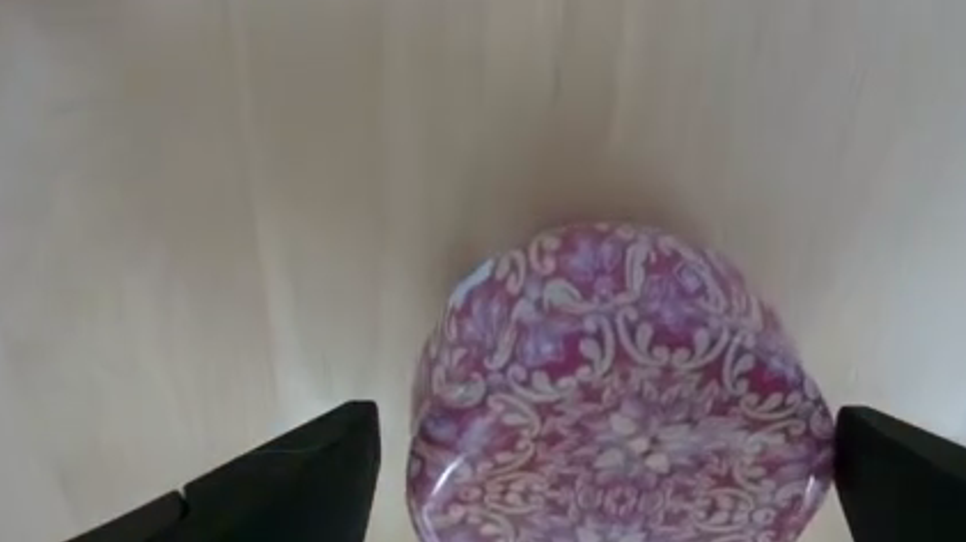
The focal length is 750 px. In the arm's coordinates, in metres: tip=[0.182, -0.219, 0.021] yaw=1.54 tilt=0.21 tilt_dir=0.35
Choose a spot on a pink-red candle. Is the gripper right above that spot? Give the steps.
Pink-red candle: at (618, 426)
Going straight down, the gripper lands at: (603, 435)
Error right in the image ≈ 0.000 m
Error up in the image ≈ 0.013 m
Image right, in the arm's axes = (cos(yaw), sin(yaw)) = (cos(1.54), sin(1.54)) = (0.031, 1.000)
Image up, in the arm's axes = (-sin(yaw), cos(yaw)) = (-1.000, 0.031)
Move = error right · image right + error up · image up = 0.000 · (0.031, 1.000) + 0.013 · (-1.000, 0.031) = (-0.013, 0.000) m
Goal = tip + move = (0.182, -0.219) + (-0.013, 0.000) = (0.169, -0.219) m
Length of the move = √((-0.013)² + 0.000²) = 0.013 m
Lined up (within 0.02 m)? 0.013 < 0.02, so yes
